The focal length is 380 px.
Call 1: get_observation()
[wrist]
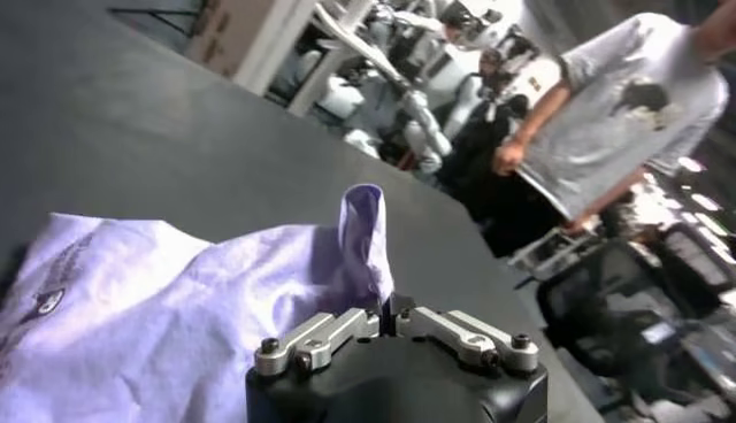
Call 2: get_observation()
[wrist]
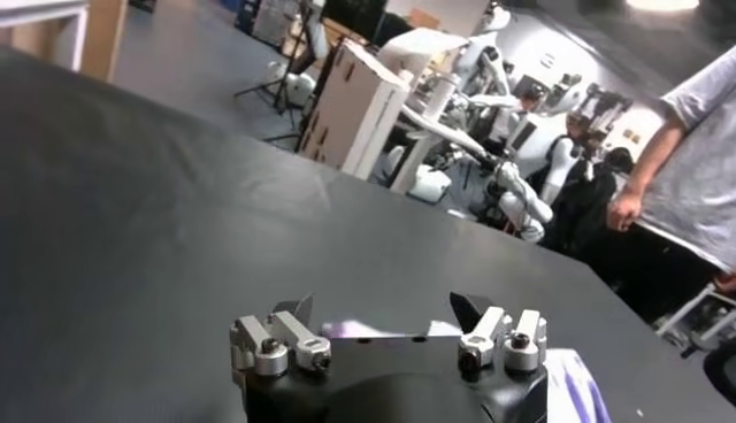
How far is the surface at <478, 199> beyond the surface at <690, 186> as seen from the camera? Roughly 2.74 m
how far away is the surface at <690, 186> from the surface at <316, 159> Roughly 1.35 m
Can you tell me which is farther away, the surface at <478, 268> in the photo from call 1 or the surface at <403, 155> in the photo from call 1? The surface at <403, 155> in the photo from call 1
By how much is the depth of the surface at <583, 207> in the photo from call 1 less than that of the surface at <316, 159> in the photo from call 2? 0.37 m
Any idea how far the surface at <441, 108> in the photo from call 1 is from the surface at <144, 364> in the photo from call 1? Roughly 2.06 m
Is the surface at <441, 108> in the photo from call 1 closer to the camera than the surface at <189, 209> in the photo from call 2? No
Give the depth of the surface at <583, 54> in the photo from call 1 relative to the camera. Roughly 1.22 m
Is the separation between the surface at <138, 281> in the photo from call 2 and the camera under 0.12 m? No
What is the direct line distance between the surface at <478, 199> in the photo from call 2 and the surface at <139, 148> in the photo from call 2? Roughly 3.76 m
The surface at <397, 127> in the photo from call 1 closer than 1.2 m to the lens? No
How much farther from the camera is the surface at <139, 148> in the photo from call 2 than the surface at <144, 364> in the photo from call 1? 0.19 m
